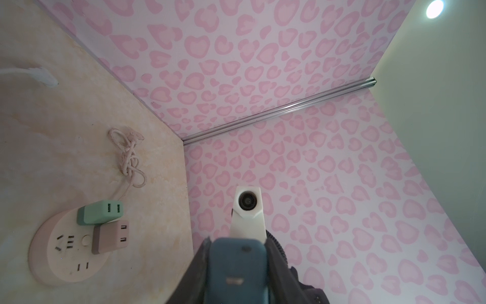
Compute the lateral displacement of the green plug from the center of the fingertips.
Left by 0.208 m

How much farther forward along the approach axis is the green plug than the fingertips?
About 0.132 m

